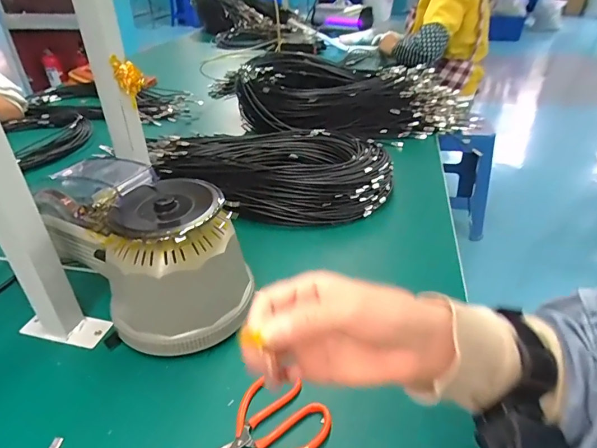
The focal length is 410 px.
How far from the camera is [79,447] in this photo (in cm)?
36.1

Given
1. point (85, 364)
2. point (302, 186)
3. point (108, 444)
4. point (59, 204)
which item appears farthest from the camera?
point (302, 186)

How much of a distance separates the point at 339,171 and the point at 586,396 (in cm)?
43.1

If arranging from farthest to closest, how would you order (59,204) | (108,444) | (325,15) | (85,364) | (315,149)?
(325,15), (315,149), (59,204), (85,364), (108,444)

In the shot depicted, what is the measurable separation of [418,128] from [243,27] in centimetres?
142.5

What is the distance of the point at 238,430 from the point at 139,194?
0.26m

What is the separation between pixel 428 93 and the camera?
37.75 inches

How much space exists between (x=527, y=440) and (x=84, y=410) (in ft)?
1.23

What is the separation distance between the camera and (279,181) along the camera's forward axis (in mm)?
644

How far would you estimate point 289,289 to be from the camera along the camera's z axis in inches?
10.24

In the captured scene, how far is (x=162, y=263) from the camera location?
1.283ft

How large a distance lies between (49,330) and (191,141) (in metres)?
0.48

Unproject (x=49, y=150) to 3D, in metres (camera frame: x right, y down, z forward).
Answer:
(-0.528, -0.156, 0.864)

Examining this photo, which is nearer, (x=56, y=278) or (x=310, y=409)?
(x=310, y=409)

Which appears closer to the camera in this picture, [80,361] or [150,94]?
[80,361]

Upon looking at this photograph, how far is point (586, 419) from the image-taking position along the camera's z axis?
0.29m

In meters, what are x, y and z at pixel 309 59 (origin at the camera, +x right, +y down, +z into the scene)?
(0.029, -0.421, 1.043)

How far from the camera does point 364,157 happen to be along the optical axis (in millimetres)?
698

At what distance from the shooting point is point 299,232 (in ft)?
2.10

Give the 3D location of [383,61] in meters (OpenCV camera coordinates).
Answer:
(0.346, -0.659, 1.650)

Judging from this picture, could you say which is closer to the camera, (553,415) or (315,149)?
(553,415)

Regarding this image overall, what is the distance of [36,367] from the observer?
1.408ft

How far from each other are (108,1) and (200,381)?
41.7 centimetres
